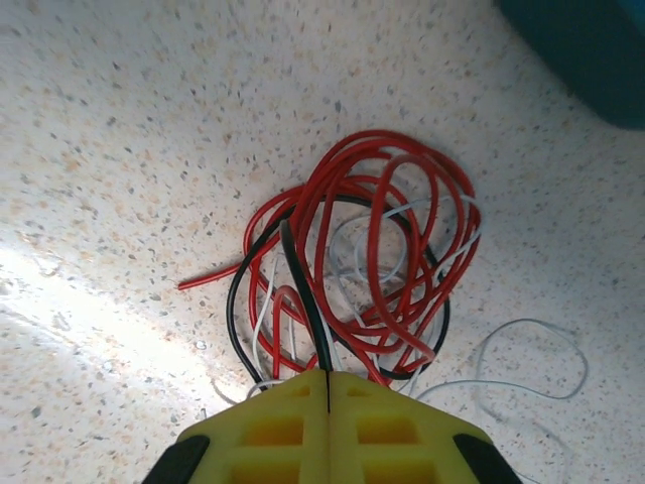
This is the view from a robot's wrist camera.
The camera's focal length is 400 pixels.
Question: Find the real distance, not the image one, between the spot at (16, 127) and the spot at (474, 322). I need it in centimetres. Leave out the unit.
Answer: 22.9

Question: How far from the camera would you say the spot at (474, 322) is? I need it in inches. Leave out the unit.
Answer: 8.3

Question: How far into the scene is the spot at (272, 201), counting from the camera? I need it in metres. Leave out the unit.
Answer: 0.177

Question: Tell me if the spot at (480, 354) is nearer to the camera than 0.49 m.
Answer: Yes.

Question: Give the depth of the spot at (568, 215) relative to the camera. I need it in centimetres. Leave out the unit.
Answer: 21.4

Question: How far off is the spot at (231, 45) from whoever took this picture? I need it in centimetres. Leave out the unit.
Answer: 16.7

